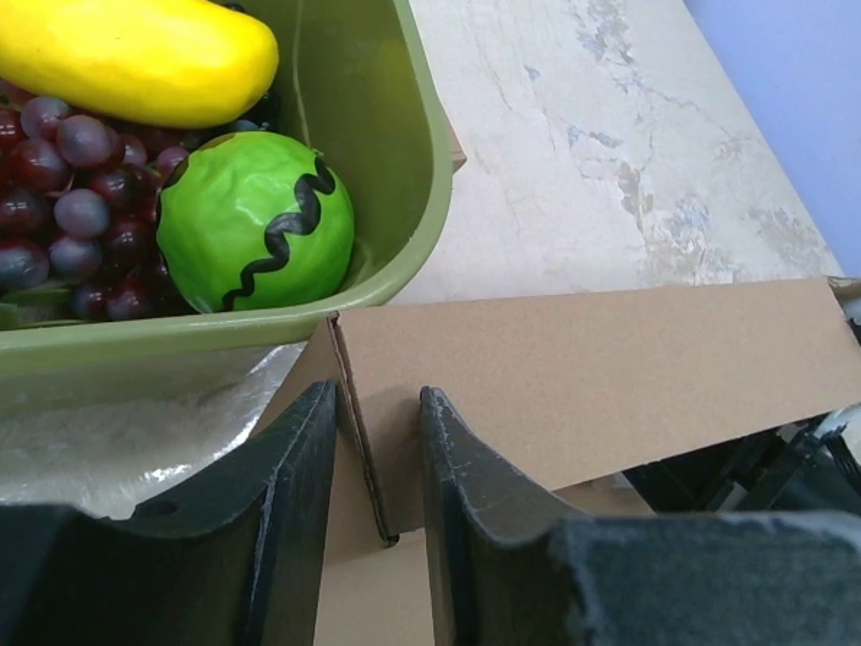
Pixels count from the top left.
(1) What is the lateral distance, with direction, from the gripper tips to the green ball in mm?
Solution: 46 millimetres left.
(2) What is the lateral distance, with direction, from the gripper tips to the yellow mango in mm?
Solution: 117 millimetres left.
(3) What is the lateral distance, with direction, from the gripper tips to the box at 587,386 in mm?
Solution: 63 millimetres right.
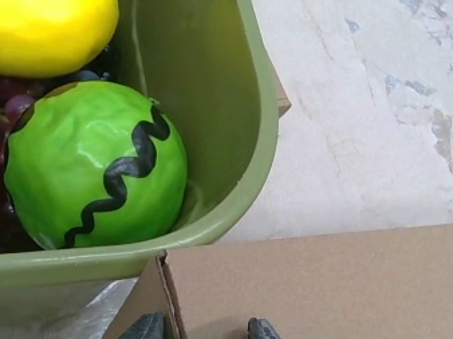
(4) What is the lateral distance, with direction, from the gripper tips to the box at 410,318 in mm?
Solution: 67 millimetres right.
(5) What is the lateral distance, with direction, from the gripper tips to the green ball in mm?
Solution: 46 millimetres left.
